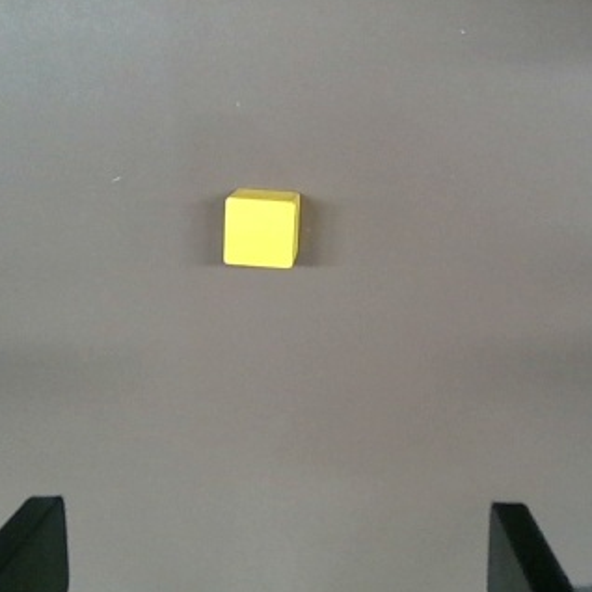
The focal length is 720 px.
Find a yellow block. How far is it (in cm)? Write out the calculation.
Position in the image: (259, 216)
Edges: (259, 267), (264, 191)
Span in pixels = √((264 - 259)² + (267 - 191)²) = 76 px
True span ≈ 5.5 cm
Depth = focal length × true span / span in pixels = 720 × 5.5 / 76 = 52.1 cm
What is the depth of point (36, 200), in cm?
56.5
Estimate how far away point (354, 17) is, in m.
0.523
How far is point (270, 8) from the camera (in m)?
0.524
